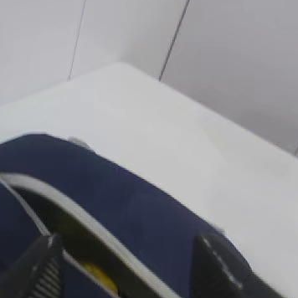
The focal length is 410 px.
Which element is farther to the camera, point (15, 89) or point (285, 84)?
point (285, 84)

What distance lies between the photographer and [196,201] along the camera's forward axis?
0.549 metres

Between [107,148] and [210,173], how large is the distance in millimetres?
156

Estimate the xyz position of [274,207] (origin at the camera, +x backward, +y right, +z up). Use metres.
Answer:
(-0.596, 0.177, -0.082)

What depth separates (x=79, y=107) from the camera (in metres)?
0.640

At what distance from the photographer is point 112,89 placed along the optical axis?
71.6 cm

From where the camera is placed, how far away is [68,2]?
600mm

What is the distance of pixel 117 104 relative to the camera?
68.2 centimetres

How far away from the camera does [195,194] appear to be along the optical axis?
560mm

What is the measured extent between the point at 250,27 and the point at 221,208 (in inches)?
16.80

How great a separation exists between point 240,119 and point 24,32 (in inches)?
20.42

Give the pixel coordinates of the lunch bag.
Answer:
(105, 195)

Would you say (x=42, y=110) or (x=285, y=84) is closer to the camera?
(x=42, y=110)

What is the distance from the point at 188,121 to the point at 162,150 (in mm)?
115

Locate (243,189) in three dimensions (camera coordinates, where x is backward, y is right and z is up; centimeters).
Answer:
(-60.5, 13.5, -5.9)

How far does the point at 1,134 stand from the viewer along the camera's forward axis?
53.2 cm

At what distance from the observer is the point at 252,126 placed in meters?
0.899
